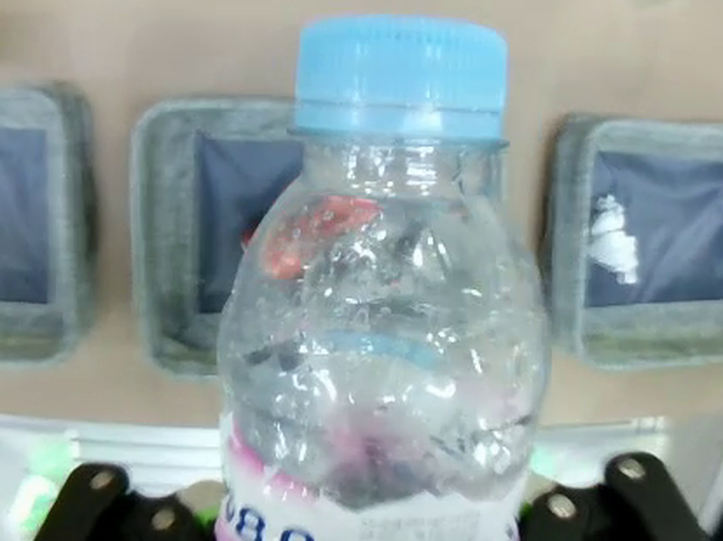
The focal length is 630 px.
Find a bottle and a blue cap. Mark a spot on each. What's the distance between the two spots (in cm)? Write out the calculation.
Bottle: pixel (385, 355), depth ≈ 8.9 cm
Blue cap: pixel (376, 75), depth ≈ 8.9 cm
Difference in the image plane ≈ 4.0 cm
Depth difference = 8.9 - 8.9 = 0.0 cm
Distance = √(difference in the image plane² + depth difference²) = √(4.0² + 0.0²) = 4.0 cm
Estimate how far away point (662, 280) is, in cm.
60.3
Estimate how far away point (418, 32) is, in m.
0.087
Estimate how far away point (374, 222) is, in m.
0.094
